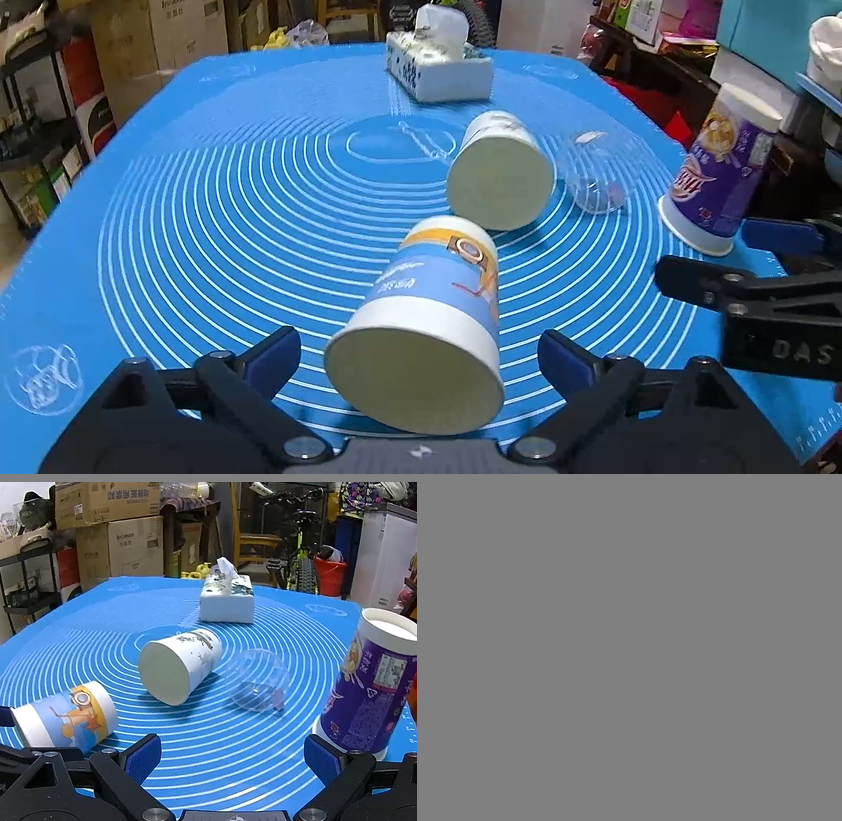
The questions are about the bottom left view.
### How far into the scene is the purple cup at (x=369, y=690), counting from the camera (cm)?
16.5 cm

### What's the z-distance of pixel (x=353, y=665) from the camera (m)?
0.177 m

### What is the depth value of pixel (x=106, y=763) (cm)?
8.2 cm

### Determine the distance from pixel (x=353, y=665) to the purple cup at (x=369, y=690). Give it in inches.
0.9 in

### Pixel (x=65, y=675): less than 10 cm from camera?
no

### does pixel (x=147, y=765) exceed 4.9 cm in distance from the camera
yes

